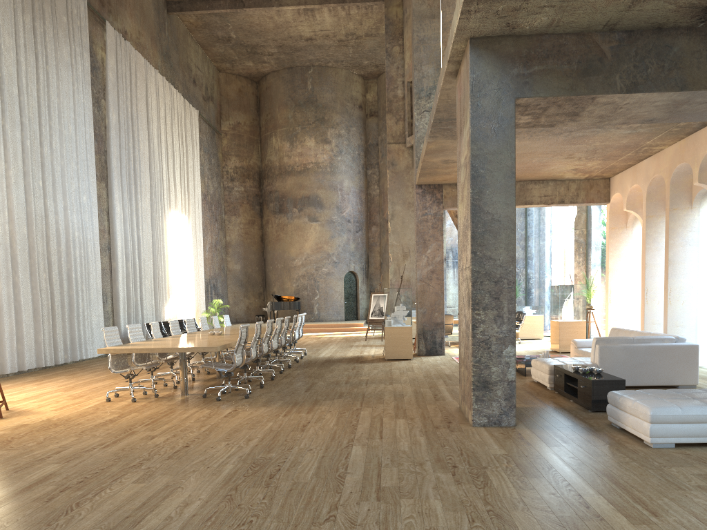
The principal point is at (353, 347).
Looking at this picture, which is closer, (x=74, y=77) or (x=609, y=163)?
(x=609, y=163)

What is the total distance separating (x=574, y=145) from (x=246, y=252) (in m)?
19.9

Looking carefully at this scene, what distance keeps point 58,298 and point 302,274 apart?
588 inches

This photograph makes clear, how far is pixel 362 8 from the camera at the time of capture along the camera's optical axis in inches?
844

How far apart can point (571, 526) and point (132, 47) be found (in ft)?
60.6

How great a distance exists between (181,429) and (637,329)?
24.4 meters

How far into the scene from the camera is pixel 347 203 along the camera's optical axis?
2752 cm

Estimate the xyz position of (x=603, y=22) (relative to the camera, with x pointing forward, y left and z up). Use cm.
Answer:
(565, -233, 302)

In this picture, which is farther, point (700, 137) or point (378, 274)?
point (378, 274)

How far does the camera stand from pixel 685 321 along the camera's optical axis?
35.2ft

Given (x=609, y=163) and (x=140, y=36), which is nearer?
(x=609, y=163)

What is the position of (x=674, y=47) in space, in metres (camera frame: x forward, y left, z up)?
(5.82, -3.08, 2.88)

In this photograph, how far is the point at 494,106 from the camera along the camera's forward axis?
5.96 metres

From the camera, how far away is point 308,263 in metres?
27.2

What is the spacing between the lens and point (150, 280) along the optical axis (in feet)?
60.2

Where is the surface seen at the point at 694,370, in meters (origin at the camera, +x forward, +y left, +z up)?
(8.33, -4.68, -0.32)

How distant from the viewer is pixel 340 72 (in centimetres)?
2696

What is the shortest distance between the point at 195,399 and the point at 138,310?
9.82 metres

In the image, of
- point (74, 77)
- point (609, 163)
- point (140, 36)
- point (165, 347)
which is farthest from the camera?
point (140, 36)

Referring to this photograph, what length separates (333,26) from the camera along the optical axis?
74.8 ft

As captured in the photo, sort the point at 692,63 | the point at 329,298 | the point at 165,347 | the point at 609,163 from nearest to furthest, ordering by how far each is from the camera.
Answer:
1. the point at 692,63
2. the point at 165,347
3. the point at 609,163
4. the point at 329,298

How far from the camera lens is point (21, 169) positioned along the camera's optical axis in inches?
469

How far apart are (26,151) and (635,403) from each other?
473 inches
